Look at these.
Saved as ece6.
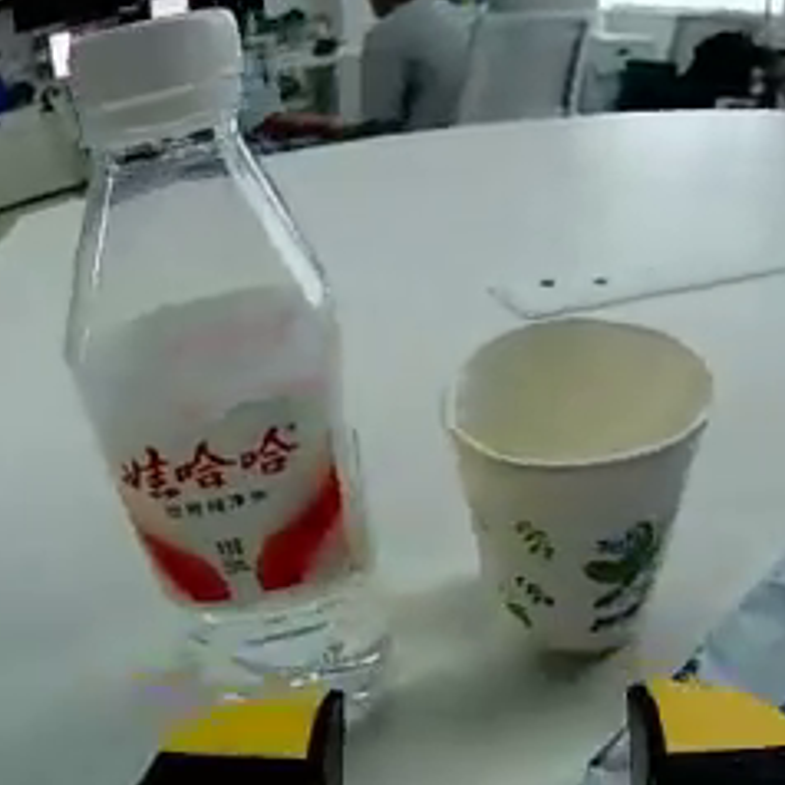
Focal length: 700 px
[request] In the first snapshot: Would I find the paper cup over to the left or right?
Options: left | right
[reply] right
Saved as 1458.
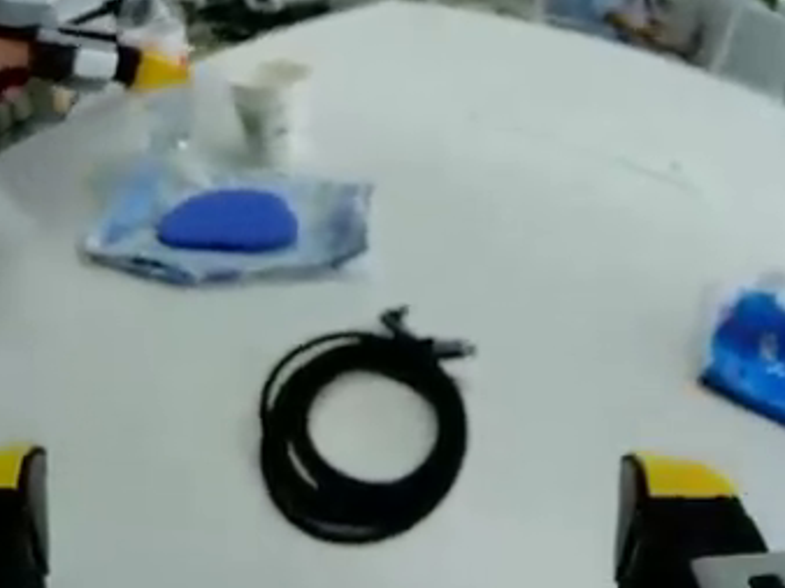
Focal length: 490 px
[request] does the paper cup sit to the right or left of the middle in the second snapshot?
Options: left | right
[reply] left
